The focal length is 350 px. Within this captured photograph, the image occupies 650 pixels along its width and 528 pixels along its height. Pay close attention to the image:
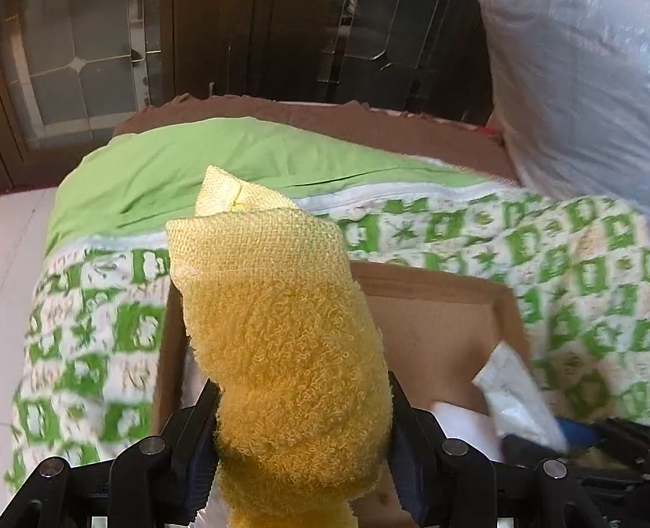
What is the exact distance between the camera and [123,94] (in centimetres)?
79.5

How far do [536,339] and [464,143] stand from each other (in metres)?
0.363

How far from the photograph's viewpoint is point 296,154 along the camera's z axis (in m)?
0.325

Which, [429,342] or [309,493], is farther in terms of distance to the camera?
[429,342]

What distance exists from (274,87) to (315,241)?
0.926m

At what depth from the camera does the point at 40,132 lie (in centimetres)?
77.7

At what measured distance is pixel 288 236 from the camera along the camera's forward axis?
96mm

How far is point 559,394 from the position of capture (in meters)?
0.269

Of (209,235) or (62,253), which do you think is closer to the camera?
(209,235)

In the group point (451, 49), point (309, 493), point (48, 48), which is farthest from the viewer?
point (451, 49)

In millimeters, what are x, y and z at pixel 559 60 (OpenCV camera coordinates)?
(311, -275, 333)

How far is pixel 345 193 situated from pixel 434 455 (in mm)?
278

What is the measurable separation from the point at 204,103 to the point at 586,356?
60.2 cm

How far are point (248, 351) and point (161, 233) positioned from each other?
0.256 metres

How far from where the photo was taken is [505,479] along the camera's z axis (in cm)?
6.6

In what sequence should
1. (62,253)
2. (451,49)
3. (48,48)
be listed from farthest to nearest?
1. (451,49)
2. (48,48)
3. (62,253)

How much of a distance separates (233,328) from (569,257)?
1.181ft

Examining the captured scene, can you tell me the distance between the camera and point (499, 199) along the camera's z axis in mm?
352

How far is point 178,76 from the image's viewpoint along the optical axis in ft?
2.581

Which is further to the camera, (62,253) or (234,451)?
(62,253)

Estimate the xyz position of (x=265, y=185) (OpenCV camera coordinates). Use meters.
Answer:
(-0.054, -0.073, 0.317)

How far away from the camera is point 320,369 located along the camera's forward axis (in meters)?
0.089

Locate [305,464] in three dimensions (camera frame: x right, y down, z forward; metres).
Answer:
(-0.004, 0.053, 0.083)
